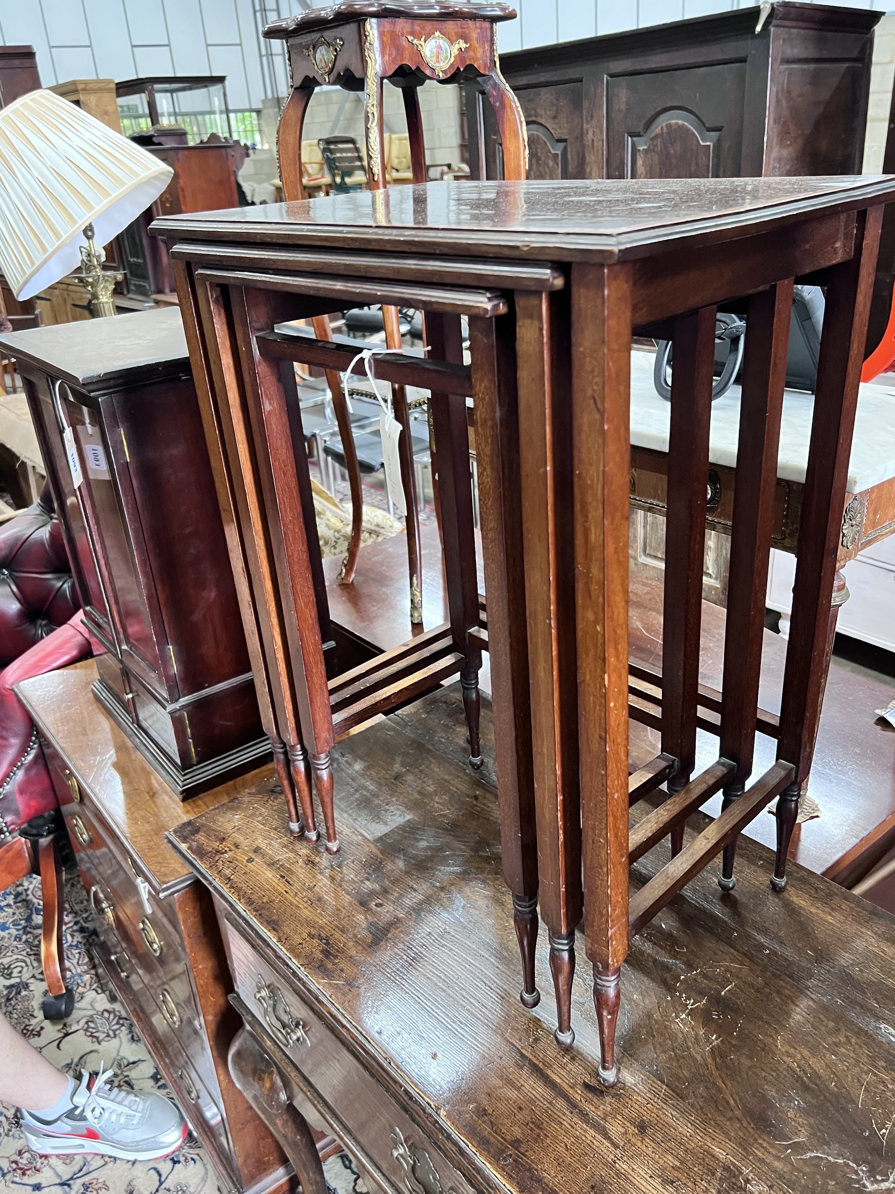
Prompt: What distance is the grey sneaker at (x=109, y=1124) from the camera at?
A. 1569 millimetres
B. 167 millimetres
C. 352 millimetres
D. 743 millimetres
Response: A.

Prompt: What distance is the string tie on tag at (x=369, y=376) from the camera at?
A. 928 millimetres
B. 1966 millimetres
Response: A.

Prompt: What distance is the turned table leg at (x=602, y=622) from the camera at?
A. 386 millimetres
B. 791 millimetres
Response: B.

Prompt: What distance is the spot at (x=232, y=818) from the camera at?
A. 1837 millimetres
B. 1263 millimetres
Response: B.

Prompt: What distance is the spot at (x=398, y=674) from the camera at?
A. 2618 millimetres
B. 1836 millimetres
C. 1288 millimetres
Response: C.

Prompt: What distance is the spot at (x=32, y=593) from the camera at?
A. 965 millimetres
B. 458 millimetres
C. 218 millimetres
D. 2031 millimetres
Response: D.

